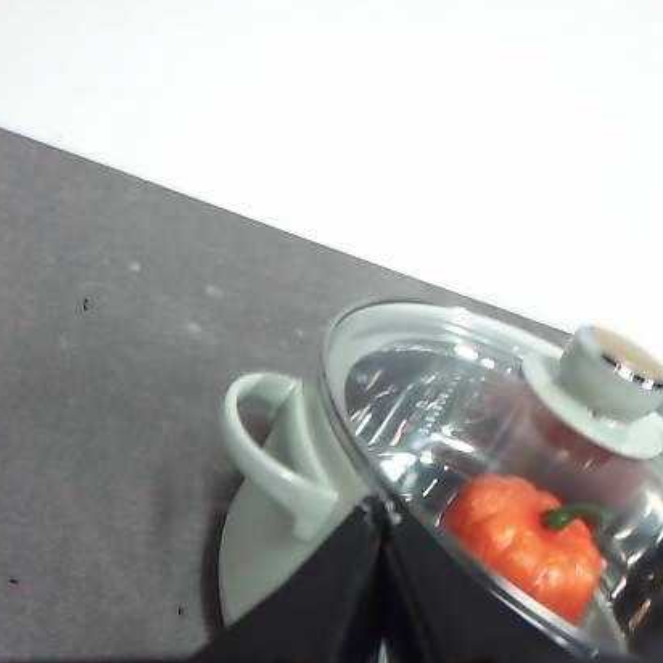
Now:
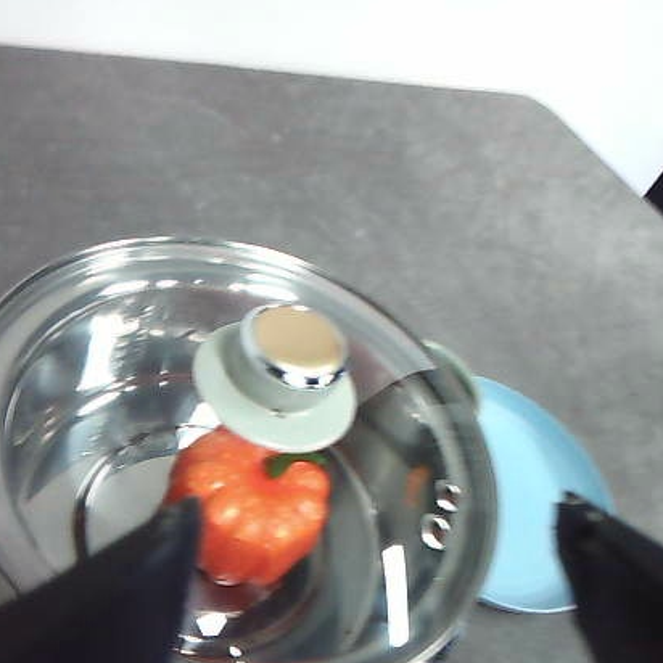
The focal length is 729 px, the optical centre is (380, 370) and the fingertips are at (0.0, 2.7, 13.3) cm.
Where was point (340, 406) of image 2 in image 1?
[651, 437]
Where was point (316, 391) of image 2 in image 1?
[640, 392]
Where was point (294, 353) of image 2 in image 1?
[625, 353]
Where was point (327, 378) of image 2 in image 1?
[650, 383]
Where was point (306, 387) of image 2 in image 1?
[633, 382]
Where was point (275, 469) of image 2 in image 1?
[554, 519]
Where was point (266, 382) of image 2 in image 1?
[598, 369]
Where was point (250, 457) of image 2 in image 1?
[531, 501]
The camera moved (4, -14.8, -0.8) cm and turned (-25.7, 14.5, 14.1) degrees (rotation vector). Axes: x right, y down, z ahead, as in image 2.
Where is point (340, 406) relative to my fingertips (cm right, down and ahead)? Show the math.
Same point in image 1: (651, 437)
Lens distortion: small
Corrected for the turn = (651, 437) rotated by (25.7, -14.5, -14.1) degrees = (434, 57)
Shift in y = 57 − 406 = -349 px
Pixels from centre = 57 − 370 = -313 px
Depth = (focal length × move down − pixels from centre × move ahead) / shift = (729 × (-14.8) − (-313) × (-0.8)) / (-349) = (-10789.2 − 250.4) / (-349) = -11039.6 / (-349) = 31.6 cm
Right of the camera = (x − centre x) × depth / focal length = (340 − 380) × 31.6 / 729 = -1.7 cm
Down from the camera = (y − centre y) × depth / focal length = (406 − 370) × 31.6 / 729 = 1.6 cm
From the fingertips = (right, down, depth) − fingertips = (-1.7, 1.6, 31.6) − (0.0, 2.7, 13.3) = (-1.7, -1.1, 18.3) cm
Between the fingers? no
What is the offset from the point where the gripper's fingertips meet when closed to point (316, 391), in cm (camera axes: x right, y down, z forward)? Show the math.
Same point in image 1: (640, 392)
Lens distortion: small
Corrected for the turn = (640, 392) rotated by (25.7, -14.5, -14.1) degrees = (416, 9)
Shift in y = 9 − 391 = -382 px
Pixels from centre = 9 − 370 = -361 px
Depth = (focal length × move down − pixels from centre × move ahead) / shift = (729 × (-14.8) − (-361) × (-0.8)) / (-382) = (-10789.2 − 288.8) / (-382) = -11078 / (-382) = 29.0 cm
Right of the camera = (x − centre x) × depth / focal length = (316 − 380) × 29.0 / 729 = -2.5 cm
Down from the camera = (y − centre y) × depth / focal length = (391 − 370) × 29.0 / 729 = 0.8 cm
From the fingertips = (right, down, depth) − fingertips = (-2.5, 0.8, 29.0) − (0.0, 2.7, 13.3) = (-2.5, -1.9, 15.7) cm
Between the fingers? no
